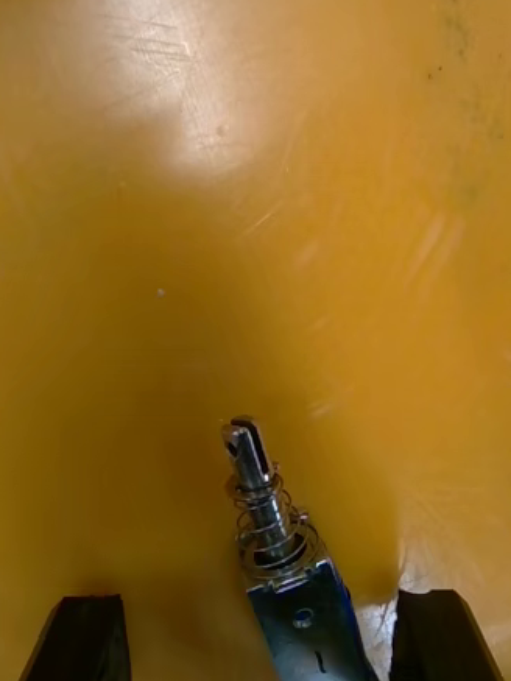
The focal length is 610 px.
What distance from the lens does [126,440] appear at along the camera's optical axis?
3.79 inches

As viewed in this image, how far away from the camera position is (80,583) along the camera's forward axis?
10.1 cm

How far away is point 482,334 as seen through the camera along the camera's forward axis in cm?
10.2

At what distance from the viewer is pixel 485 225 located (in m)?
0.098

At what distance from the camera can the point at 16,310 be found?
0.089 m

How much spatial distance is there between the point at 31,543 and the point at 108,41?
76mm

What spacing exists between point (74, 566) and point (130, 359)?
3.6 centimetres

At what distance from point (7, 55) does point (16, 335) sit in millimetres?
39

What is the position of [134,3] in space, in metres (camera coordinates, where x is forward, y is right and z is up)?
(0.082, -0.017, 0.046)

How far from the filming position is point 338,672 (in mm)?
96

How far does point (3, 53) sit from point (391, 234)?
0.061 metres

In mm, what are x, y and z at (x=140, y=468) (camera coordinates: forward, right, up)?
(98, -18, -20)

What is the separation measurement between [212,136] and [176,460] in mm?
50

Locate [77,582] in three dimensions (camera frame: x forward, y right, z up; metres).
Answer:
(0.101, -0.029, -0.039)

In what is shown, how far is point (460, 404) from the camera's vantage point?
0.343 ft

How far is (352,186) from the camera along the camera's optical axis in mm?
93

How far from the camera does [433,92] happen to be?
9.2 cm

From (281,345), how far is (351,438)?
0.021m
